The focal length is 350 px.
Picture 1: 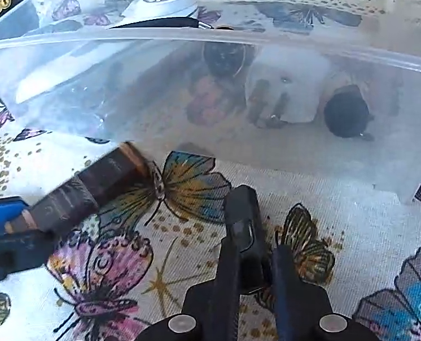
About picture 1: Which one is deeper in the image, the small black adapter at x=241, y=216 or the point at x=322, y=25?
The point at x=322, y=25.
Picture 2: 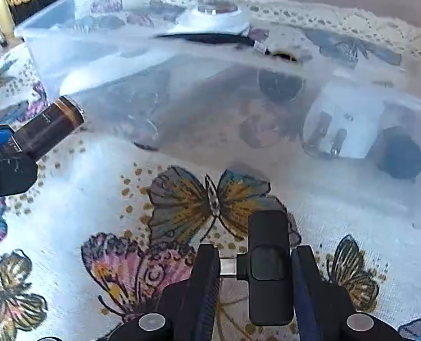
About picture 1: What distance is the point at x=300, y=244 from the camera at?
13.8 centimeters.
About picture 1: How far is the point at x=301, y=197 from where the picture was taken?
15.2 centimeters.
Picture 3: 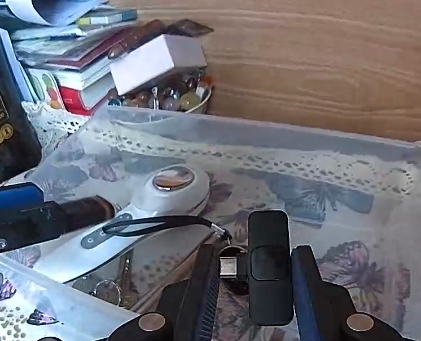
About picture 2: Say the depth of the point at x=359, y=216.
15.9 centimeters.
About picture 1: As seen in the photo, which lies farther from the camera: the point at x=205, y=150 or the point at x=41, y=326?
The point at x=205, y=150.
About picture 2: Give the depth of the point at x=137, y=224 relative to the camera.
16.7 centimeters.
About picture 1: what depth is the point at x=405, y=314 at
11.0 centimeters.
